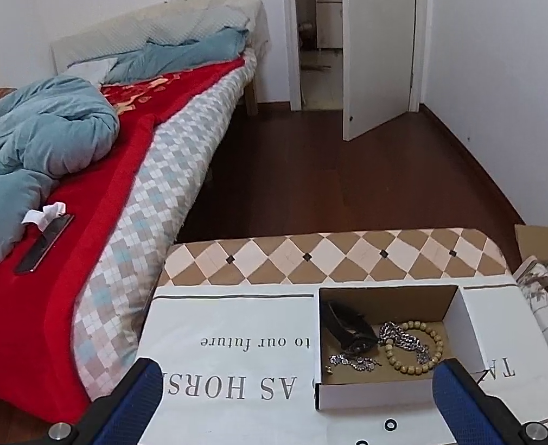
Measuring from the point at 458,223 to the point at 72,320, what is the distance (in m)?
1.35

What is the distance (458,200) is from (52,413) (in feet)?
5.38

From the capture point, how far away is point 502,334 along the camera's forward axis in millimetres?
360

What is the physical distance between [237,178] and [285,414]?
138.0 cm

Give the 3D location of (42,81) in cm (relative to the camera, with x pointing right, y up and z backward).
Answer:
(-90.8, 58.1, -98.7)

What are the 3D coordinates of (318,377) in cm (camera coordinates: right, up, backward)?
(4.1, -14.4, -28.3)

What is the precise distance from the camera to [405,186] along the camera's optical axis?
4.818ft

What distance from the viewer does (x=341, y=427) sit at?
0.989ft

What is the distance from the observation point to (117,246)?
0.54 meters

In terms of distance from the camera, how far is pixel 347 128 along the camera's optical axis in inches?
71.54

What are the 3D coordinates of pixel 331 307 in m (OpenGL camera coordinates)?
(0.068, -0.100, -0.379)

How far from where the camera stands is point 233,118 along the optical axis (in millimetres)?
2299

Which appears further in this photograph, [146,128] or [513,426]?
[146,128]

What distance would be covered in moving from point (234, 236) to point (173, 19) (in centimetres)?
159.6

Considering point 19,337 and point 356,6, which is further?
point 356,6

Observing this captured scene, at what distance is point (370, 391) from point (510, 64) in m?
1.47

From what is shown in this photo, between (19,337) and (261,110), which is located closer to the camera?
(19,337)

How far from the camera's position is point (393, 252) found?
0.50 meters

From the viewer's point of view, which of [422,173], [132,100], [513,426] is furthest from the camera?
[422,173]

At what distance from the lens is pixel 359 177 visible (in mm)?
1554

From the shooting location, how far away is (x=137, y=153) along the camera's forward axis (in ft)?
2.55

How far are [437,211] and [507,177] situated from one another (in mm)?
382

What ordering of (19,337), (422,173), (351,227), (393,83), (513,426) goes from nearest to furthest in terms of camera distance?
(513,426) → (19,337) → (351,227) → (422,173) → (393,83)
